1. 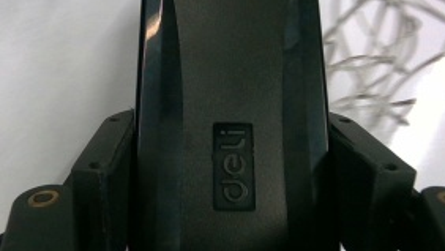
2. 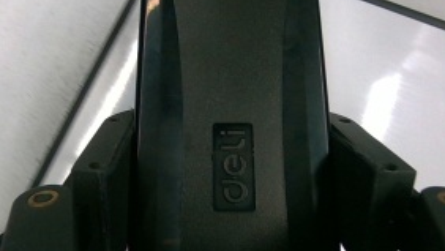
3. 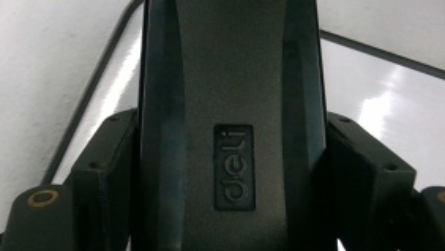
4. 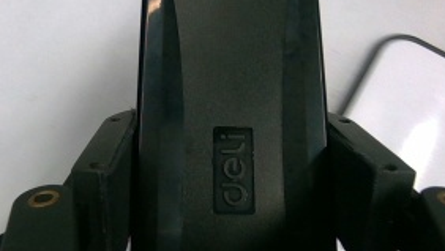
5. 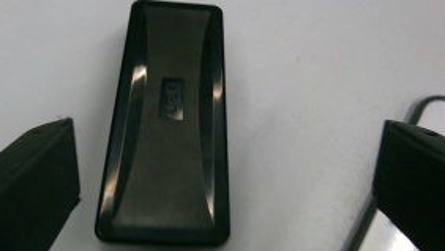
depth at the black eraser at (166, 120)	14.5 cm
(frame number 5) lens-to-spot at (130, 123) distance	14.1 cm
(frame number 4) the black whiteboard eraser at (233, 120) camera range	7.9 cm
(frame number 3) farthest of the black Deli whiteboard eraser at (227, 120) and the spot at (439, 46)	the spot at (439, 46)
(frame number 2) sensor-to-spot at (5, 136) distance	11.8 cm
